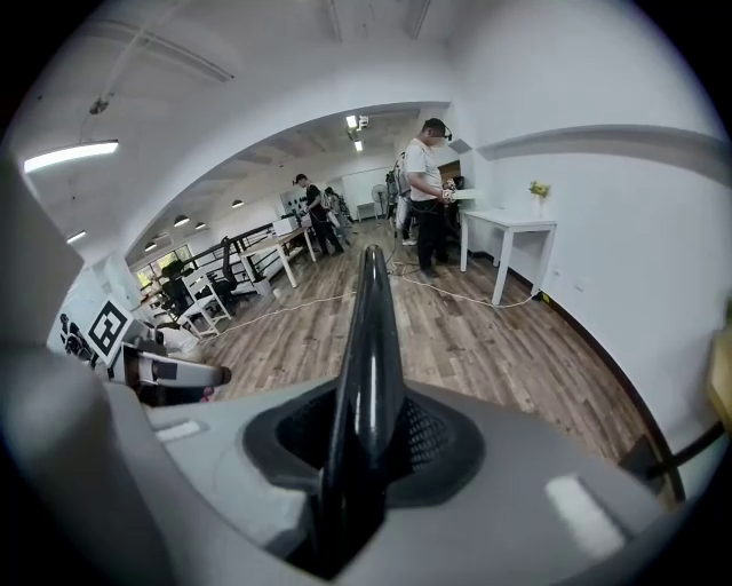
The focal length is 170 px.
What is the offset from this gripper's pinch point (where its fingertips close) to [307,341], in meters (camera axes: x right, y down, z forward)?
(-0.562, 0.416, 1.424)

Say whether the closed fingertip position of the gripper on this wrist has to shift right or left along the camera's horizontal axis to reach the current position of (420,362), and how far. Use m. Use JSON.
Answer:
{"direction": "right", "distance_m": 0.375}

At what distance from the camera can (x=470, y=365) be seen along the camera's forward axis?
1.008 metres

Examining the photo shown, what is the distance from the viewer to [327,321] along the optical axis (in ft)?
5.712

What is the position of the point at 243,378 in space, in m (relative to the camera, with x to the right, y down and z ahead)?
(-1.100, 0.764, 1.229)

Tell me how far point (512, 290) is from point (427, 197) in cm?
139.2

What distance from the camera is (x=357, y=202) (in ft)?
21.530

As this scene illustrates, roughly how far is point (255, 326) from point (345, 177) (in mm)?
6553

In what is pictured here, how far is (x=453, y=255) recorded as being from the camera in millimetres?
2527

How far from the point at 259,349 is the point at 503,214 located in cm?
271.6

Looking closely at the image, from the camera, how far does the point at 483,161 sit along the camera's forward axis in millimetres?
1671

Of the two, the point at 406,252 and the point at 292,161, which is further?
the point at 292,161

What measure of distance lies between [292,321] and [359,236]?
144.06 inches

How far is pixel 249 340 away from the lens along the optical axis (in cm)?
167.0

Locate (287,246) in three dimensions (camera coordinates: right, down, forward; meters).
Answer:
(-2.151, -1.207, 4.300)

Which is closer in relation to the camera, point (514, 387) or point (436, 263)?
point (514, 387)

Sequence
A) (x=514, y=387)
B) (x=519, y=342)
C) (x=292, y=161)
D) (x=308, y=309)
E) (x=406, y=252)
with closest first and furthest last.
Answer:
(x=514, y=387) < (x=519, y=342) < (x=308, y=309) < (x=406, y=252) < (x=292, y=161)

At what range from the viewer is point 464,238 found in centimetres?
186.3

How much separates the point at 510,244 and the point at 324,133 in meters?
6.407

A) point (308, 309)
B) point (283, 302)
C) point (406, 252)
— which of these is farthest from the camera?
point (406, 252)

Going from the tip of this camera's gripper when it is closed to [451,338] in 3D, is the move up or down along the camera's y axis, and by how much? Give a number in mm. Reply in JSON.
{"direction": "down", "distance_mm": 312}

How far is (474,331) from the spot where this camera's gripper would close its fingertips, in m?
1.455

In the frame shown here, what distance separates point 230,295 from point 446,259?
3.563 metres

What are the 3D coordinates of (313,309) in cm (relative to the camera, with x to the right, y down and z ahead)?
(-63.7, 21.2, 197.6)

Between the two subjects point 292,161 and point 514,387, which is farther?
point 292,161

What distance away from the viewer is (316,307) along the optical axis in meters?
2.022

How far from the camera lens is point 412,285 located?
2025 millimetres
